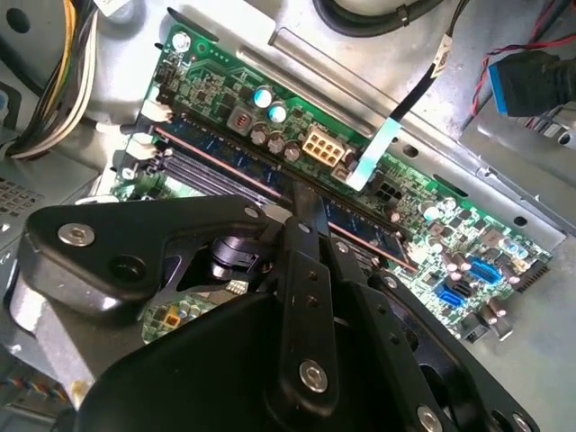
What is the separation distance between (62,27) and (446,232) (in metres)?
0.223

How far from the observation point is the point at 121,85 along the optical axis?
17.6 centimetres

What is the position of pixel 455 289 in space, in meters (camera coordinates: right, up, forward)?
(0.102, -0.045, 0.215)

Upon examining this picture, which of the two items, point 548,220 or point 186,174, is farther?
point 548,220

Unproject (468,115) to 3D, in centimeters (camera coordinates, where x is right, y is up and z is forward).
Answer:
(9.6, 5.3, 18.8)

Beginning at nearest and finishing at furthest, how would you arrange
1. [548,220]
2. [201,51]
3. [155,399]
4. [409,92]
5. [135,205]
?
[155,399]
[135,205]
[201,51]
[409,92]
[548,220]

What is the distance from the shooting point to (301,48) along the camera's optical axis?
0.564 feet

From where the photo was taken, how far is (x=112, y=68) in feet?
0.567

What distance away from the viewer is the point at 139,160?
17.0 centimetres

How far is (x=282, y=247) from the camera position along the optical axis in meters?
0.106

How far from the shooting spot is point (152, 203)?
0.092 m

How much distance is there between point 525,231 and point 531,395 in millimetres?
91

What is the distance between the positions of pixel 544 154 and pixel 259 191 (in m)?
0.114

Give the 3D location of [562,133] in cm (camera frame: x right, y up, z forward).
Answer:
(10.0, 3.0, 12.8)

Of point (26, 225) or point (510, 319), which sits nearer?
point (26, 225)

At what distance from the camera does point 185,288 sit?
98 mm

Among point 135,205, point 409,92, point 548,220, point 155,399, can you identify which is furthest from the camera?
point 548,220

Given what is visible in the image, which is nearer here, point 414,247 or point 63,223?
point 63,223

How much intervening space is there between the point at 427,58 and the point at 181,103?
0.121 m

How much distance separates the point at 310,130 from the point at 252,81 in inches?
1.40

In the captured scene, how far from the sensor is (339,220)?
17.0 centimetres

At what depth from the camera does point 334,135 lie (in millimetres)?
177

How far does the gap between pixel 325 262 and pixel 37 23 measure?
17.2 centimetres
